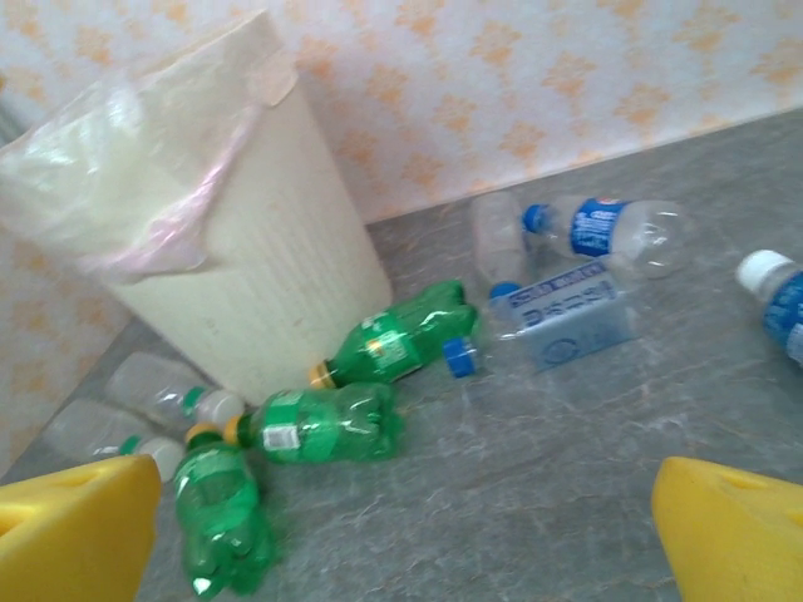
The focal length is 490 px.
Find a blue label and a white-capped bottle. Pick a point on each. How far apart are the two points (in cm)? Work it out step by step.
Blue label: at (595, 218), depth ~ 42.5 cm
White-capped bottle: at (768, 275), depth ~ 32.4 cm
Difference across the image ~ 9.4 cm
Depth difference = 42.5 - 32.4 = 10.1 cm
Distance = sqrt(difference across the image**2 + depth difference**2) = sqrt(9.4**2 + 10.1**2) = 13.8 cm
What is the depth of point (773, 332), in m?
0.31
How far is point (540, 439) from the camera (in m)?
0.35
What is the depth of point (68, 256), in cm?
37.2
